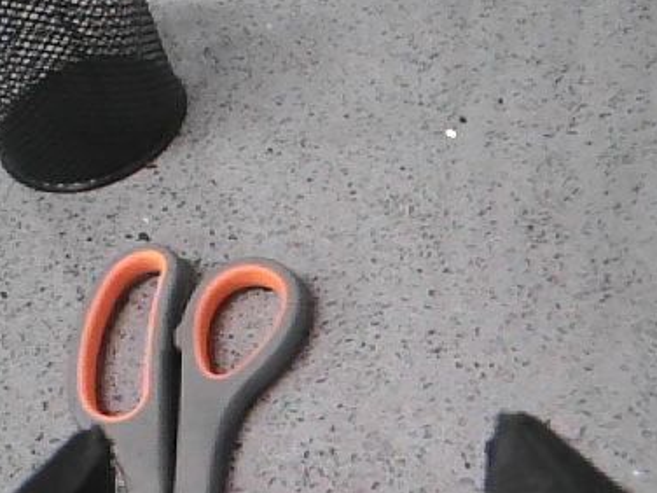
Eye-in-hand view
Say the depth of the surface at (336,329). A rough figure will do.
I'd estimate 28 cm.
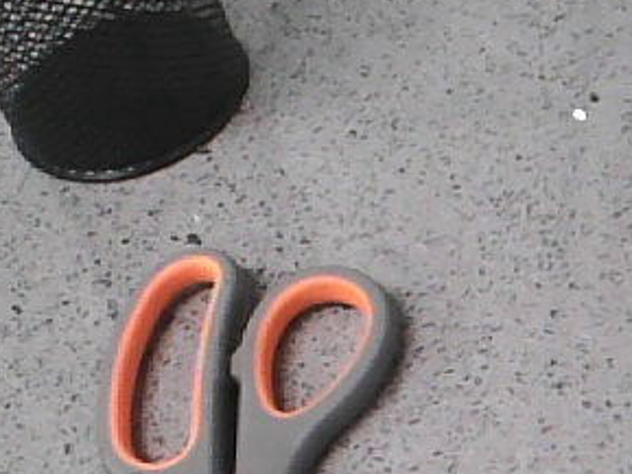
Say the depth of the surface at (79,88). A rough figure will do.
I'd estimate 33 cm.
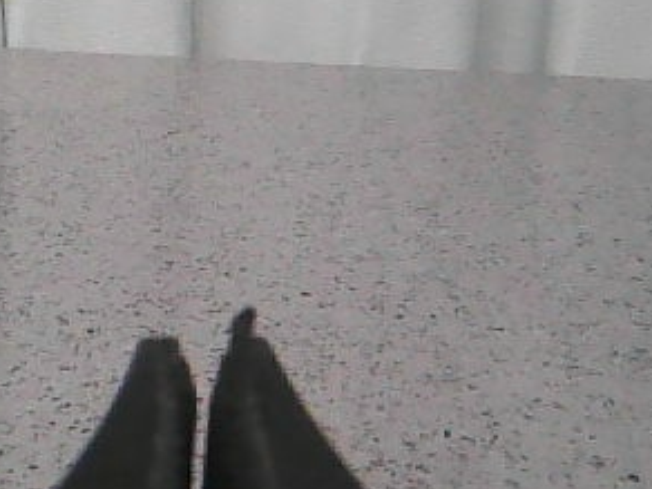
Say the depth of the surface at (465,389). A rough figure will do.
I'd estimate 33 cm.
